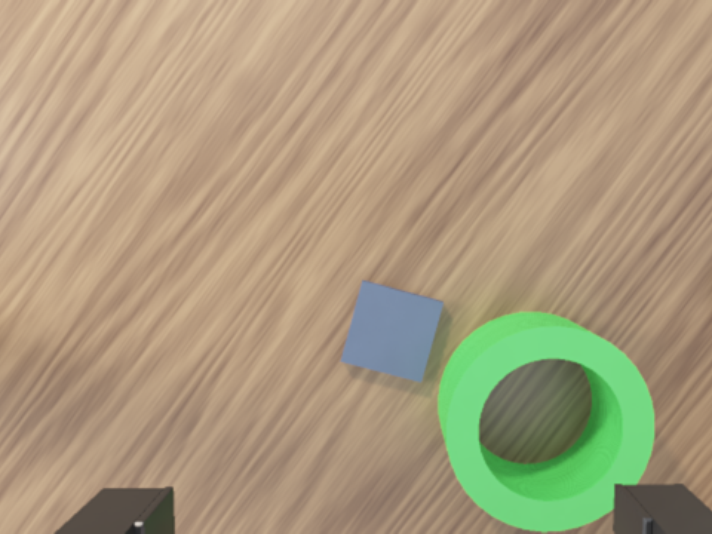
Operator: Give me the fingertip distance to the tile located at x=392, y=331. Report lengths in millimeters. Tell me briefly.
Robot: 214 mm away.
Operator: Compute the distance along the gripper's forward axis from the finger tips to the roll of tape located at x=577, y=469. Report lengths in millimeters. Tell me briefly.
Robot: Something like 198 mm.
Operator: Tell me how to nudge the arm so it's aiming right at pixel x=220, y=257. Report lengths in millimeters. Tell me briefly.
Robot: Translate 100 mm to the left and 42 mm up.
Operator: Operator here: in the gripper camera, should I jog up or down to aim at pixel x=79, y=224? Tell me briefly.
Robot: Up, in the camera frame.
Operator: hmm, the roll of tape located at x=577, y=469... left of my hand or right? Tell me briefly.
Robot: Pretty sure it's right.
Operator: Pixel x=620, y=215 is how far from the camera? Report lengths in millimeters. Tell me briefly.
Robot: Estimated at 353 mm.
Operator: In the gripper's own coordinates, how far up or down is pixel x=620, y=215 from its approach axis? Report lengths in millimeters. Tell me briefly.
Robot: Jog 66 mm up.
